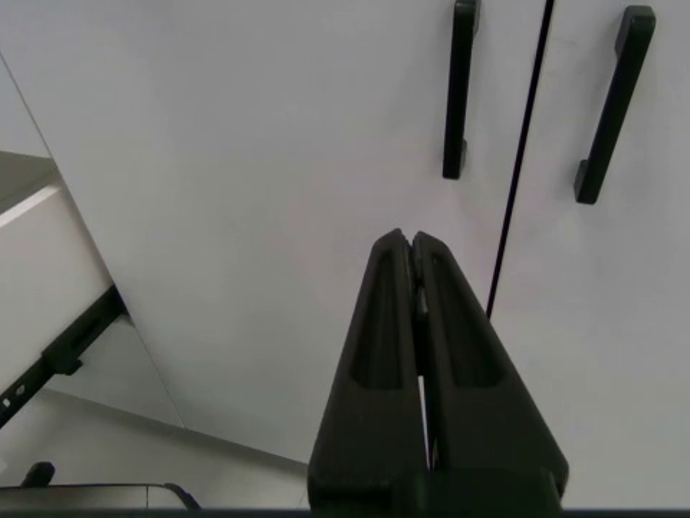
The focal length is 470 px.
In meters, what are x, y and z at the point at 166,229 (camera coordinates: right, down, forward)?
(-0.160, -0.026, 0.431)

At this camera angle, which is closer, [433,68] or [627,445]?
[433,68]

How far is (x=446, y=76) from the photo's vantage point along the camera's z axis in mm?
270

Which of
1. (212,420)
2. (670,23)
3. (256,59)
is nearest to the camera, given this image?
(670,23)

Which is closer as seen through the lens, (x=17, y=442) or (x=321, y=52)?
(x=321, y=52)

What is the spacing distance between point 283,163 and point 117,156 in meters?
0.143

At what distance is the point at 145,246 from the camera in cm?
45.7

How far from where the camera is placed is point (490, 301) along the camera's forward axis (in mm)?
375

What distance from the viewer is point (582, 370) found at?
15.42 inches

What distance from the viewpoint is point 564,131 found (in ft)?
0.892

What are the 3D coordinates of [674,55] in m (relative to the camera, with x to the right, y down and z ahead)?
(0.171, -0.106, 0.229)

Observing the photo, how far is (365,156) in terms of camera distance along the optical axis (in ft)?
1.052

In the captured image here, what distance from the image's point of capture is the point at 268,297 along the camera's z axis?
1.483 feet

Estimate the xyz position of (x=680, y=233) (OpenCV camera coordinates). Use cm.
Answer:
(21.9, -1.6, 28.9)

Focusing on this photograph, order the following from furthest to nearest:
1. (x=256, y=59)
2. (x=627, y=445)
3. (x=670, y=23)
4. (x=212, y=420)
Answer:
1. (x=212, y=420)
2. (x=627, y=445)
3. (x=256, y=59)
4. (x=670, y=23)

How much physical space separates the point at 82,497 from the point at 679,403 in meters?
0.587

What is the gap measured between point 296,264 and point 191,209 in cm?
9.9

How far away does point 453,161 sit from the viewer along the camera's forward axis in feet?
0.919

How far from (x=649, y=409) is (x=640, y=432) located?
0.037 m

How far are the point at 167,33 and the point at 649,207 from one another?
32.6 cm

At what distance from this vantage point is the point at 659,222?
0.289 meters

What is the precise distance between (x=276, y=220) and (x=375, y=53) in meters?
0.161

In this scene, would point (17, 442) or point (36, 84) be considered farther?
point (17, 442)
